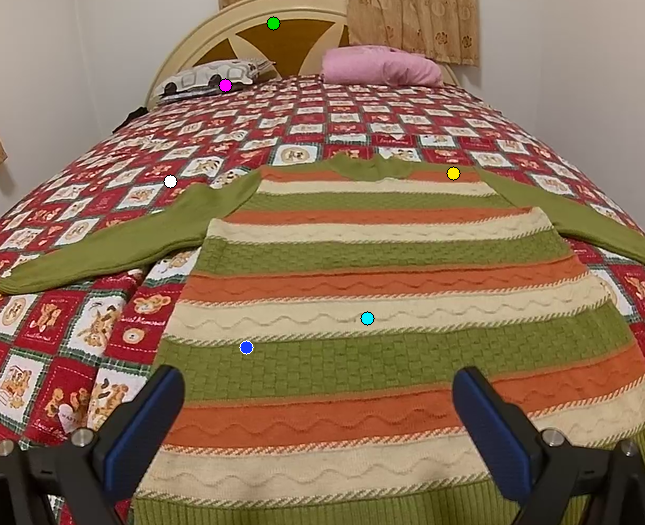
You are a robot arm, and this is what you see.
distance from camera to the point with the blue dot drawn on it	22.8 centimeters
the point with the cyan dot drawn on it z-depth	24.4 centimeters
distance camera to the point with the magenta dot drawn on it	132.5 centimeters
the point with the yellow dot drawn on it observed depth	46.7 centimeters
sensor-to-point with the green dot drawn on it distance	141.7 centimeters
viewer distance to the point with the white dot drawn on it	52.1 centimeters
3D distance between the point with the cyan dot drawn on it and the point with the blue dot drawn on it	9.5 centimeters
